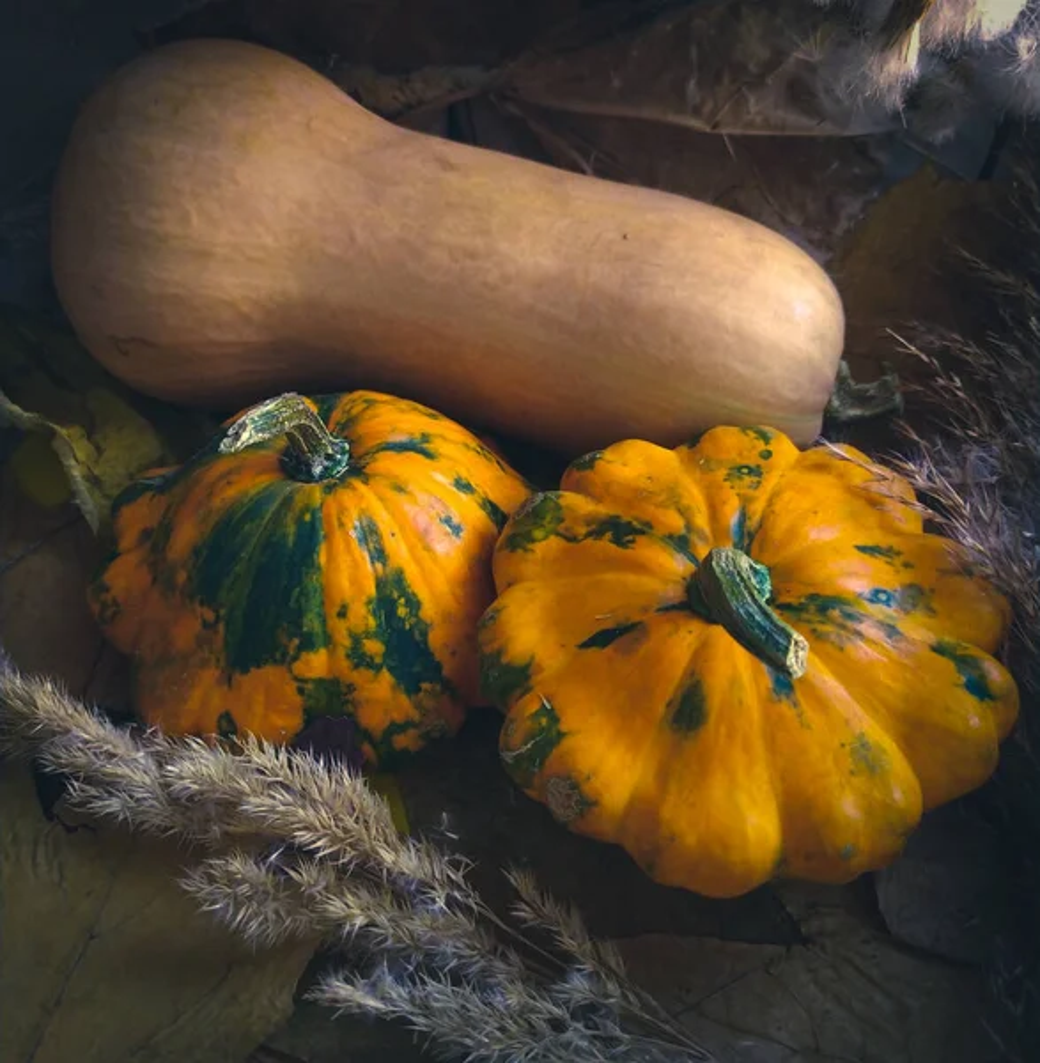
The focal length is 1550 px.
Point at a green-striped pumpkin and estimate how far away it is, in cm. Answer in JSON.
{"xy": [310, 573], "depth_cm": 41.0}
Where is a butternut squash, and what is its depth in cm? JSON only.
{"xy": [413, 268], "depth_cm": 45.9}
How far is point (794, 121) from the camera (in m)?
0.493
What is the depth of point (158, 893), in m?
0.401
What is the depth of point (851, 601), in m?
0.398
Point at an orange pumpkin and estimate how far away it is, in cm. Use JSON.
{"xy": [741, 661], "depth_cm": 38.3}
